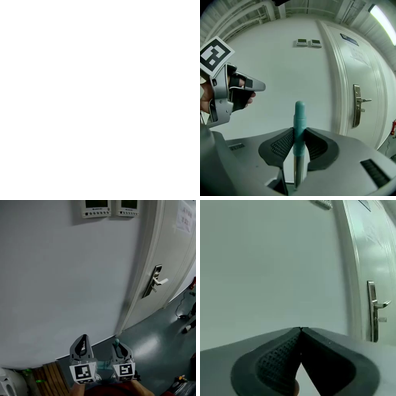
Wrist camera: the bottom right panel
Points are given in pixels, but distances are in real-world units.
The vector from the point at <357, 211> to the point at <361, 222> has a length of 8.2 cm.
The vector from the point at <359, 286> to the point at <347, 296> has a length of 6.7 cm.
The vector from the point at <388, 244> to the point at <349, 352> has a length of 135.4 cm.
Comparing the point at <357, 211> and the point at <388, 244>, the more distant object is the point at <388, 244>.
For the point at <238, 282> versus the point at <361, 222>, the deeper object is the point at <361, 222>.
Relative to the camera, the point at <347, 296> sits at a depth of 43.3 cm.
